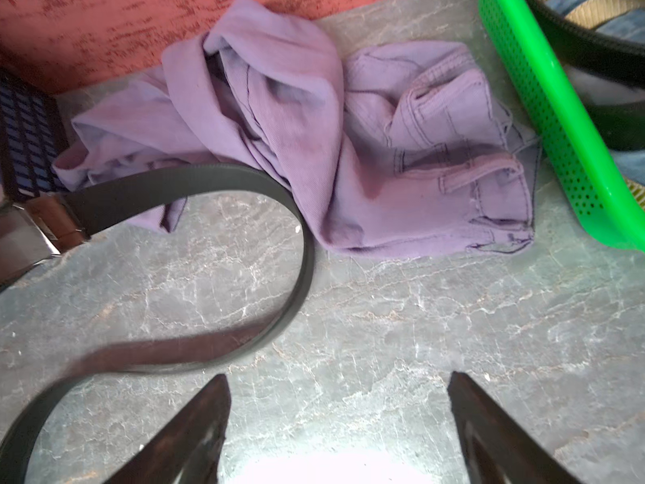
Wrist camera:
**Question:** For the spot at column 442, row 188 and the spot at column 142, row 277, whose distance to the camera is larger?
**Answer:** spot at column 142, row 277

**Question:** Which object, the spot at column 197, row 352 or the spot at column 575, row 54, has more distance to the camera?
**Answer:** spot at column 197, row 352

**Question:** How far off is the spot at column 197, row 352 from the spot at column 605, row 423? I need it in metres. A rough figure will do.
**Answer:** 0.39

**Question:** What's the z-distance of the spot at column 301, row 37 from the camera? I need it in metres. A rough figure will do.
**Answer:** 0.29

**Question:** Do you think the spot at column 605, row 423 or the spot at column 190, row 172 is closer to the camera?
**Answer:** spot at column 605, row 423

